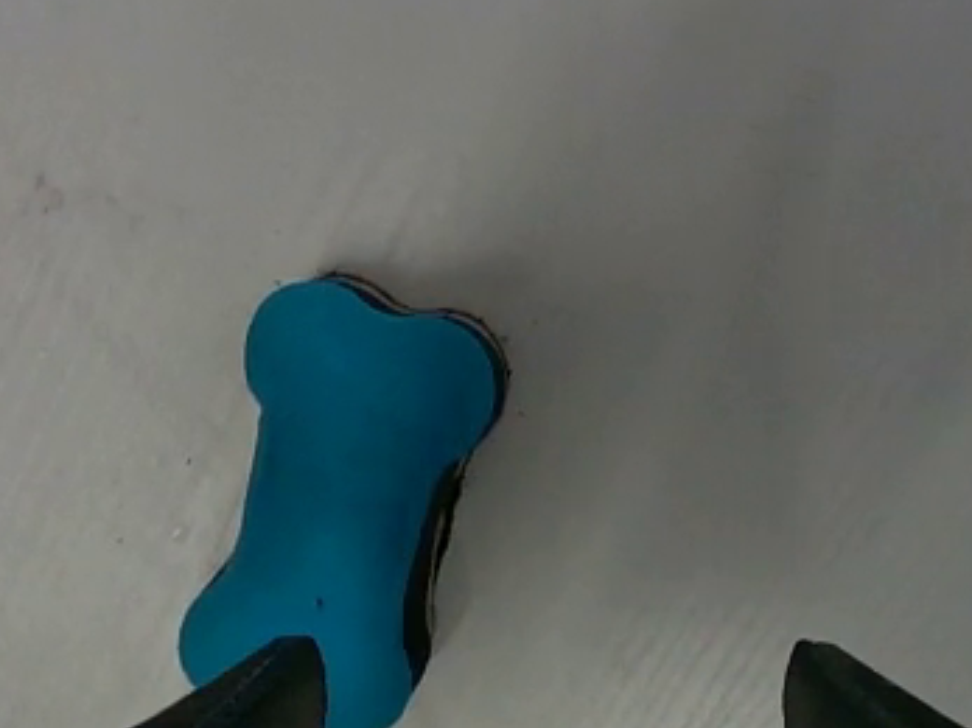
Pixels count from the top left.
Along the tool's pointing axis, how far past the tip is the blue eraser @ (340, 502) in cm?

approximately 2.8 cm

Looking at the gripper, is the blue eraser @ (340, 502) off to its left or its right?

left

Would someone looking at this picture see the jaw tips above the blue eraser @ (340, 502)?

no

